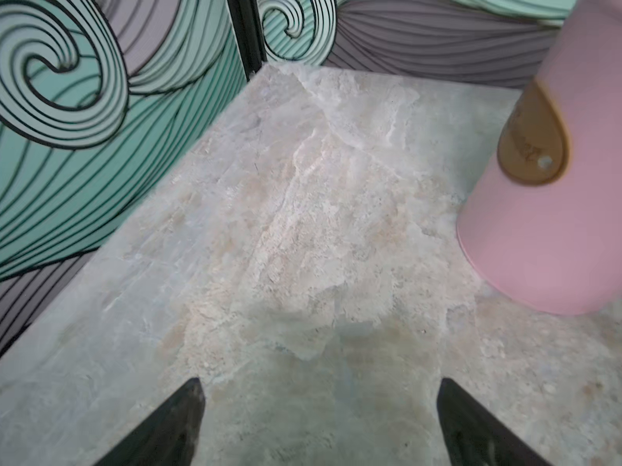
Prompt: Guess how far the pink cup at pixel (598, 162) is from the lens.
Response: Its depth is about 4.0 in.

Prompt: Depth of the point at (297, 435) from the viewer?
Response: Looks like 5.4 in.

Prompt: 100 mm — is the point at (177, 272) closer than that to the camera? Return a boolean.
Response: False

